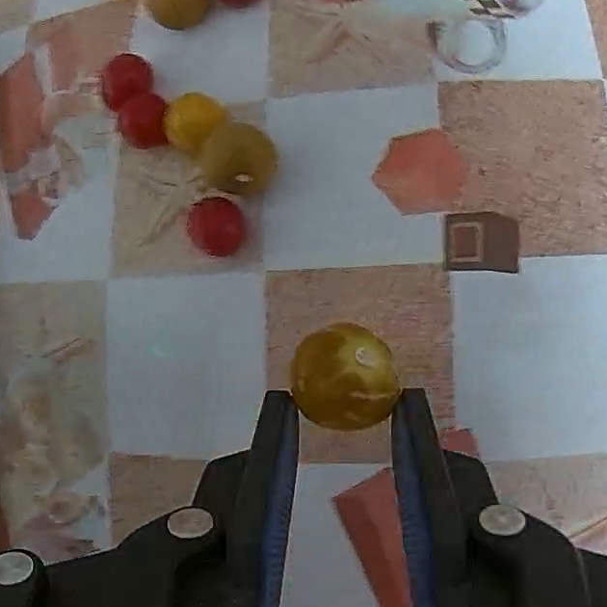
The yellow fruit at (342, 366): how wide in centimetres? Around 2.1 cm
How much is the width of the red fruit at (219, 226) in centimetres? Around 2.1 cm
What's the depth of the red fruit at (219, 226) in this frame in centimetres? Around 19.8 cm
